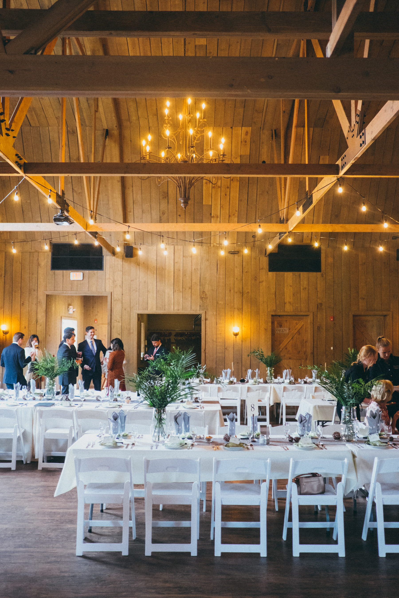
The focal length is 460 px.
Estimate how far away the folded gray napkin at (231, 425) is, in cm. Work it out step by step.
Endpoints: (231, 412), (231, 436)
Physical span ≈ 23.0 cm
Span in the image = 436 - 412 = 24 px
Distance = focal length × physical span / span in the image = 460 × 23.0 / 24 = 440.8 cm
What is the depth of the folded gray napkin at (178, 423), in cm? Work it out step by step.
Endpoints: (178, 411), (178, 433)
Physical span ≈ 22.0 cm
Span in the image = 433 - 411 = 22 px
Distance = focal length × physical span / span in the image = 460 × 22.0 / 22 = 460.0 cm
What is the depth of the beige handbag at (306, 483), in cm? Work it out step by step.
Endpoints: (292, 480), (324, 480)
Physical span ≈ 26.9 cm
Span in the image = 324 - 292 = 32 px
Distance = focal length × physical span / span in the image = 460 × 26.9 / 32 = 386.7 cm
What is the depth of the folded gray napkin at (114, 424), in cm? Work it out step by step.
Endpoints: (113, 411), (114, 435)
Physical span ≈ 23.3 cm
Span in the image = √((114 - 113)² + (435 - 411)²) = 24 px
Distance = focal length × physical span / span in the image = 460 × 23.3 / 24 = 446.6 cm
